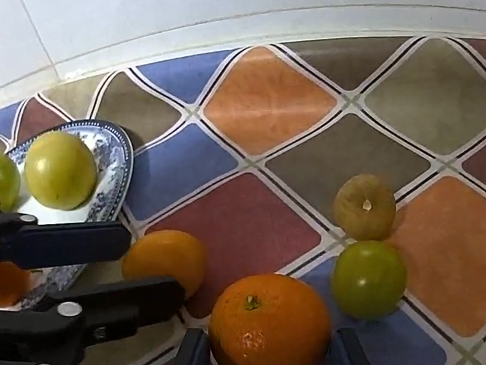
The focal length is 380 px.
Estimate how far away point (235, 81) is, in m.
0.229
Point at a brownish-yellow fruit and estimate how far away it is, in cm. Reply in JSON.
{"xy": [365, 207], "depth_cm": 14.9}
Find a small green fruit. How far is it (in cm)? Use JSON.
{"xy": [369, 280], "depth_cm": 12.9}
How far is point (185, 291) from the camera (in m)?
0.140
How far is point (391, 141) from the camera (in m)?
0.205
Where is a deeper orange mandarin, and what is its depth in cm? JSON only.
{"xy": [269, 329], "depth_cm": 11.1}
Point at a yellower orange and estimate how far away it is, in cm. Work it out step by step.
Pixel: (164, 262)
Edges: (130, 248), (207, 272)
Size in pixels = √((207 - 130)² + (272 - 248)²) = 81 px
Physical size ≈ 3.4 cm
Distance from the camera = focal length · physical size / size in pixels = 380 · 3.4 / 81 = 16.0 cm
